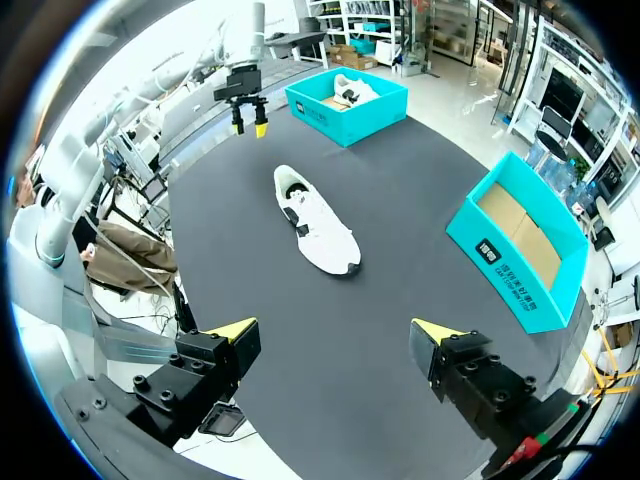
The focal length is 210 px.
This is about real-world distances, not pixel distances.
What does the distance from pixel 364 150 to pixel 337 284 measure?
42.2 cm

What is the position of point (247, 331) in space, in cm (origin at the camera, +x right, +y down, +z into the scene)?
(-4.3, 4.2, 9.0)

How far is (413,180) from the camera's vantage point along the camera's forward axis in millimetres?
537

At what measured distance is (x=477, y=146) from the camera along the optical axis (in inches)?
62.54

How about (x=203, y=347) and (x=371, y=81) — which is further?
(x=371, y=81)

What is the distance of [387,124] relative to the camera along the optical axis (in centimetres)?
64.2

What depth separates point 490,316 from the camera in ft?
1.207

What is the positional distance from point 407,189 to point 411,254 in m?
0.187

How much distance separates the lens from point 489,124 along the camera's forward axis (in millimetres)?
1729

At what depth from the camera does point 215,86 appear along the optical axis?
131.8cm

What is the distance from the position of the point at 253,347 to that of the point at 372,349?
0.352 metres

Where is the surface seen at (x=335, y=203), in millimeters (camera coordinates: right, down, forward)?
(-2, -110, 538)

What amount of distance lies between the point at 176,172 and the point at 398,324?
110.1 centimetres

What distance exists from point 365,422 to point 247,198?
0.668 meters

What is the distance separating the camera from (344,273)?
1.368 feet

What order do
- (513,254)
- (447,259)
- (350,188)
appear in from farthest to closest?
(350,188) → (447,259) → (513,254)

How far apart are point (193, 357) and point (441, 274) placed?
470mm

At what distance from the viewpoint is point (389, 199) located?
52.1cm

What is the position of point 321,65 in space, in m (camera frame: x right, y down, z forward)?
(-0.105, -1.291, 1.089)

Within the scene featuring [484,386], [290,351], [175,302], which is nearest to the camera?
[484,386]

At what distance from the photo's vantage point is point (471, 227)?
14.78 inches

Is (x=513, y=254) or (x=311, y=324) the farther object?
(x=311, y=324)

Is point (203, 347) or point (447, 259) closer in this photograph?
point (203, 347)
